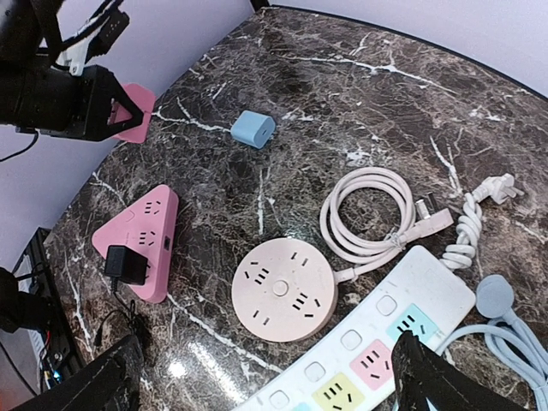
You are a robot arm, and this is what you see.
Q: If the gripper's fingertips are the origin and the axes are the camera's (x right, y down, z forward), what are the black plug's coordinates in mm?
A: (-148, 9, 190)
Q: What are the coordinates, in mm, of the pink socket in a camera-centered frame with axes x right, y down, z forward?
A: (-155, 38, 342)
